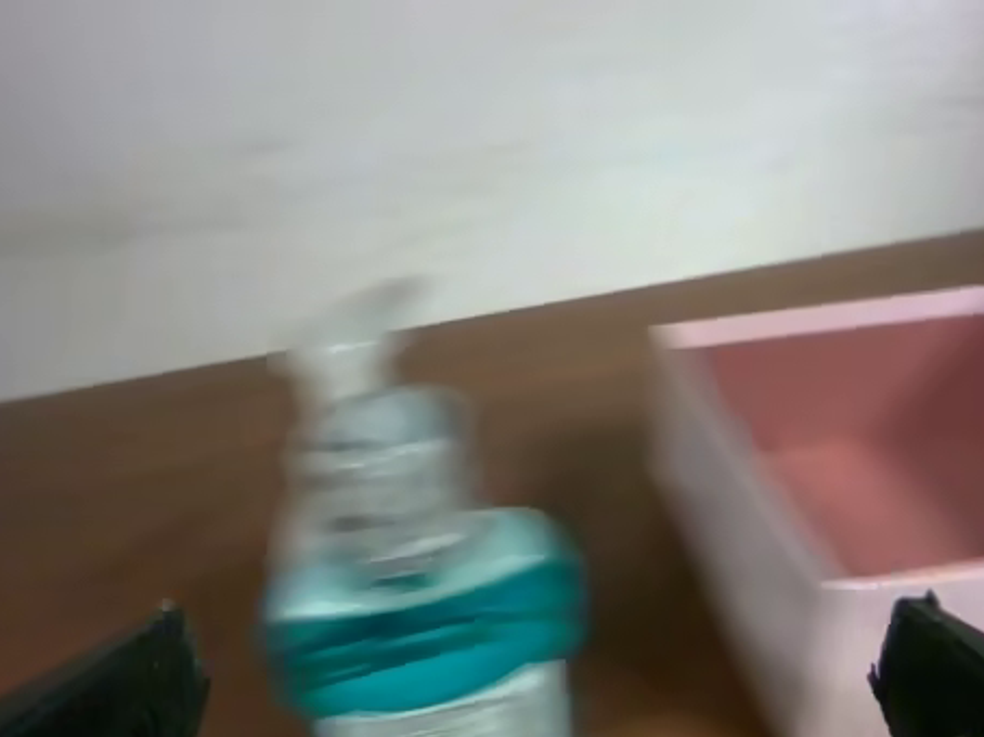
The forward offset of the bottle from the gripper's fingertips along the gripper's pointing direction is 5.4 centimeters.
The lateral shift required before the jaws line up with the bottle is 2.7 centimeters to the left.
